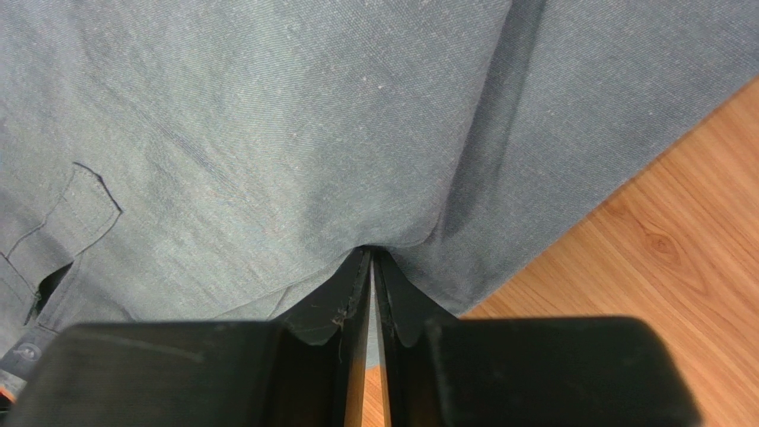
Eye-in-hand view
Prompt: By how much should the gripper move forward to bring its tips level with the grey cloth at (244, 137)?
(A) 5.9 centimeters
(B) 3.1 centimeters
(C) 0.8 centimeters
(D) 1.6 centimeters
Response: B

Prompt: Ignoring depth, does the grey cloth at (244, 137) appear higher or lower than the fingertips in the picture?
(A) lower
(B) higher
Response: B

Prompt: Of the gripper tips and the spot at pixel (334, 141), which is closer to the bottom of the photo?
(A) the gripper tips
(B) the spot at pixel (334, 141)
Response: A

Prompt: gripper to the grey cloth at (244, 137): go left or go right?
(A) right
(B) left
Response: B

